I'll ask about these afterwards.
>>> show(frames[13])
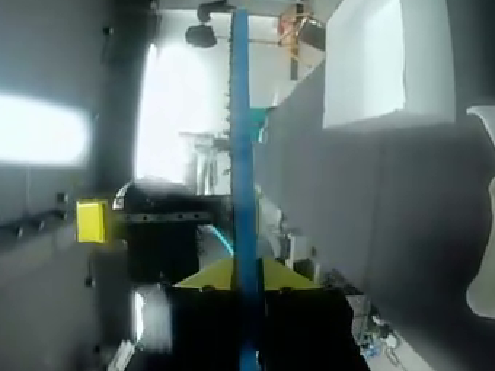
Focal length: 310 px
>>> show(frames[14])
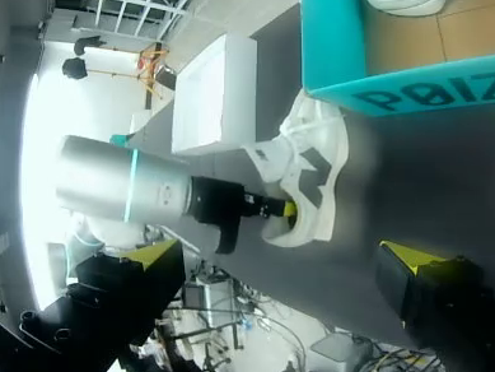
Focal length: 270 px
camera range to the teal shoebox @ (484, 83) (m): 0.17
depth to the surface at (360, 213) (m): 0.42
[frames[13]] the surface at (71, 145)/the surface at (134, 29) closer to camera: surface at (71, 145)
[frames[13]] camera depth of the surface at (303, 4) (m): 4.23
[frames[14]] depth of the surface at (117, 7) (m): 3.60
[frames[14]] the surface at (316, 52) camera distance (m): 0.31
